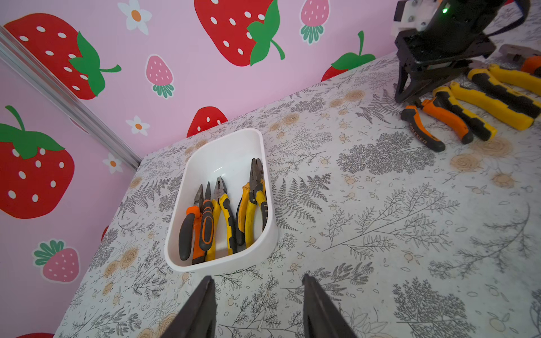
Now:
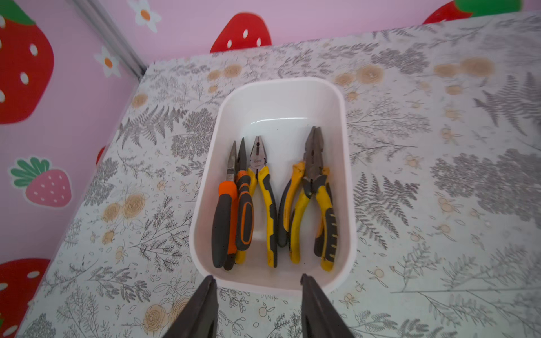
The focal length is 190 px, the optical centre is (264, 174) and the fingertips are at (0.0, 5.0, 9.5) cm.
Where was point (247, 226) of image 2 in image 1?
[207, 231]
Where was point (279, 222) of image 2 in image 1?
[236, 227]
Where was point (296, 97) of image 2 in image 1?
[238, 144]
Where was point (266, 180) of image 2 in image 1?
[226, 203]
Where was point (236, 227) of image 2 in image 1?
[199, 234]
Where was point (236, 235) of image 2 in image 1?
[199, 239]
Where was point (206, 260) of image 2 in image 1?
[175, 259]
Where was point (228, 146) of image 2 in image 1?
[196, 188]
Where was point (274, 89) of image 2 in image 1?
[222, 143]
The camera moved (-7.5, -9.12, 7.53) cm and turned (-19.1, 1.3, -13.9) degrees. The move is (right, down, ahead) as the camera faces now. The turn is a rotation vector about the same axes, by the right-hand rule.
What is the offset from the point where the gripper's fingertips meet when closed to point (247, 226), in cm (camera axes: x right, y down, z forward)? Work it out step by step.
Match in image 1: (207, 231)
Lens distortion: small
Without the rotation = (207, 231) rotated by (19.1, -1.3, 13.9) degrees = (200, 151)
Parallax in y = 151 - 226 = -75 px
Pixels from centre = 151 - 174 = -23 px
Depth = (focal length · move down - pixels from centre · move ahead) / parallax = (190 · (-9.12) - (-23) · 7.53) / (-75) = (-1732.8 - (-173.19)) / (-75) = -1559.61 / (-75) = 20.8 cm
Right of the camera ≈ -1.9 cm
Down from the camera ≈ 5.3 cm
From the fingertips = (right, down, depth) - fingertips = (-1.9, 5.3, 20.8) - (0.0, 5.0, 9.5) = (-1.9, 0.3, 11.3) cm
Between the fingers? no
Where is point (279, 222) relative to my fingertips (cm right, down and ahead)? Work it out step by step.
Match in image 1: (236, 227)
Lens distortion: small
Without the rotation = (236, 227) rotated by (19.1, -1.3, 13.9) degrees = (228, 154)
Parallax in y = 154 - 222 = -68 px
Pixels from centre = 154 - 174 = -20 px
Depth = (focal length · move down - pixels from centre · move ahead) / parallax = (190 · (-9.12) - (-20) · 7.53) / (-68) = (-1732.8 - (-150.6)) / (-68) = -1582.2 / (-68) = 23.3 cm
Right of the camera ≈ 1.9 cm
Down from the camera ≈ 5.4 cm
From the fingertips = (right, down, depth) - fingertips = (1.9, 5.4, 23.3) - (0.0, 5.0, 9.5) = (1.9, 0.4, 13.8) cm
Between the fingers? no
